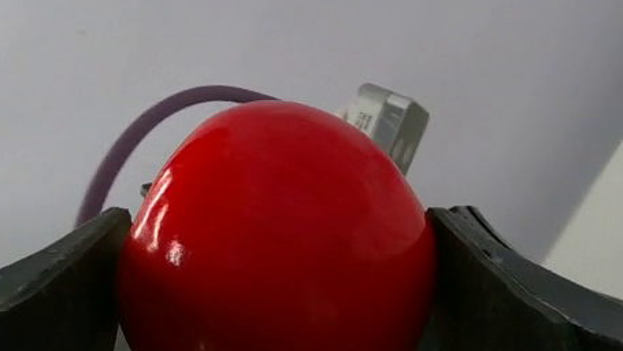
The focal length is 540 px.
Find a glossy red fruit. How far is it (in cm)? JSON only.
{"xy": [277, 263], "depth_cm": 10.2}
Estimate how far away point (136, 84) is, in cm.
70.7
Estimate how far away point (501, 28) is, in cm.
67.3
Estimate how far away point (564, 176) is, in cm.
71.6
